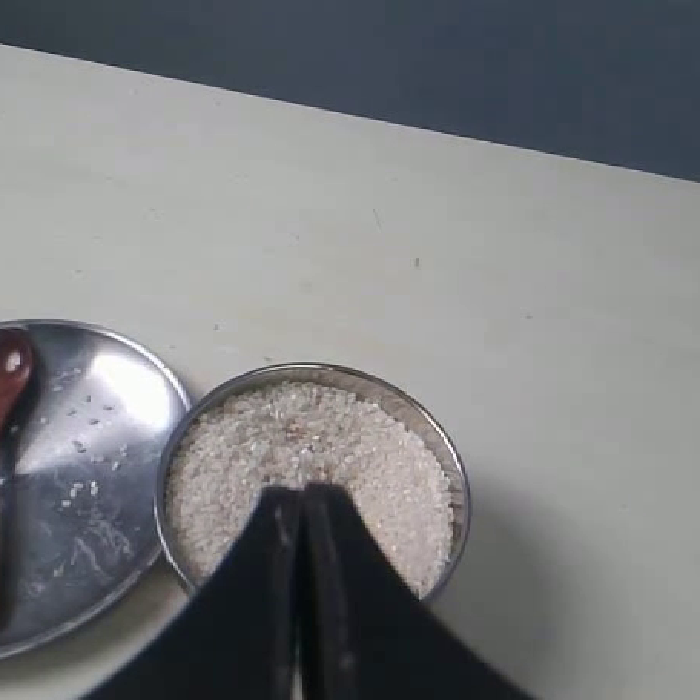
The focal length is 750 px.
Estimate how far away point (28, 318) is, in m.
0.48
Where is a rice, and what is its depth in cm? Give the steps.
Location: (286, 433)
Endpoints: (170, 475), (449, 494)
Span in the image = sqrt((449 - 170)**2 + (494 - 475)**2) = 280 px
True span ~ 12.6 cm
Distance from the camera = focal length * true span / span in the image = 750 * 12.6 / 280 = 33.8 cm
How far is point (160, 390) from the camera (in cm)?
43.0
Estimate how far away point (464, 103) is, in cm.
89.4
